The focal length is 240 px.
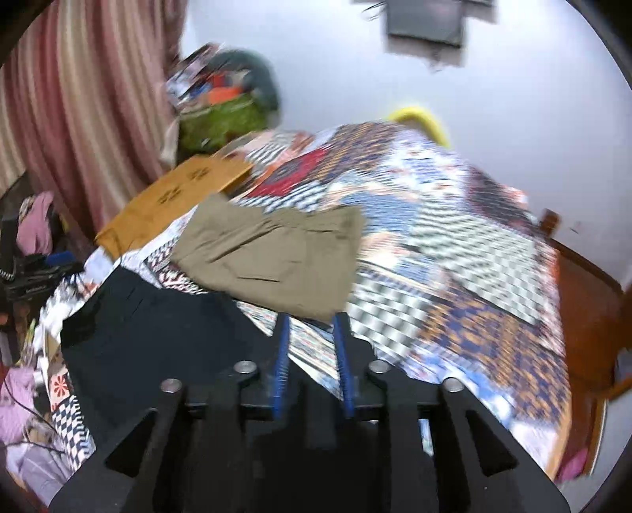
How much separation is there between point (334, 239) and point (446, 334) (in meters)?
0.189

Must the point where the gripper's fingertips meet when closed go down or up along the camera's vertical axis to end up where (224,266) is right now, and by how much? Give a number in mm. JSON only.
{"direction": "up", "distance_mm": 30}

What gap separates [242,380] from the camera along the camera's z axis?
0.070m

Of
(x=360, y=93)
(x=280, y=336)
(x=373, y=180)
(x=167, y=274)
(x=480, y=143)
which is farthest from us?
(x=360, y=93)

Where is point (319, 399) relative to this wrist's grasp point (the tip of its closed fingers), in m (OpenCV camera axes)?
(0.008, 0.082, 0.058)

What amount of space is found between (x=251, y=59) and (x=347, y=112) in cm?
70.1

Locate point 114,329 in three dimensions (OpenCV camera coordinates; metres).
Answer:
(-0.285, 0.097, 0.263)

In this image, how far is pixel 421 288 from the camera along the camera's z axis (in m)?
0.294

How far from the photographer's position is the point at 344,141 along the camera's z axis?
22.70 inches

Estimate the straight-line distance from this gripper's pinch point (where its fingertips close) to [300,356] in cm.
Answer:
12.7

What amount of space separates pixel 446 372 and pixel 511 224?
1.174 ft

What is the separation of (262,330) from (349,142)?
524mm

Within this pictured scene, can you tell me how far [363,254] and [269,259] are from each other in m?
0.127

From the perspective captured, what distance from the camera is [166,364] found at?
209mm

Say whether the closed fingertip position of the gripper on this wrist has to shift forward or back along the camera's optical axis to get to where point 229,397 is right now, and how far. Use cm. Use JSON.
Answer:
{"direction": "back", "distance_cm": 6.7}

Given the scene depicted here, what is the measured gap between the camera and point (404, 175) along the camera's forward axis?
488 millimetres

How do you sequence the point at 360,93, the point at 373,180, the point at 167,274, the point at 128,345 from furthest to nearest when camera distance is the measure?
the point at 360,93
the point at 373,180
the point at 167,274
the point at 128,345

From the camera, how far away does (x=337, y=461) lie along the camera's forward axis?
0.494 ft

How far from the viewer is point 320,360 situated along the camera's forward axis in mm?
238

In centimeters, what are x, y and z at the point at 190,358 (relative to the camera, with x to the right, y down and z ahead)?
(-11.9, 9.6, 21.1)

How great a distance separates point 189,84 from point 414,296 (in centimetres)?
184.9

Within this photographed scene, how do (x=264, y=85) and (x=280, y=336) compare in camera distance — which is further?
(x=264, y=85)

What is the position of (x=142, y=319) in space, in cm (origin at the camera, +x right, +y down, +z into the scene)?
(-23.2, 7.8, 27.4)

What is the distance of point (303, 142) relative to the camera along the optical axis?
34.45 inches

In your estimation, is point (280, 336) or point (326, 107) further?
point (326, 107)

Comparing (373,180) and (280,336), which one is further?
(373,180)

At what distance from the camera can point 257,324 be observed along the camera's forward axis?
27.1 cm
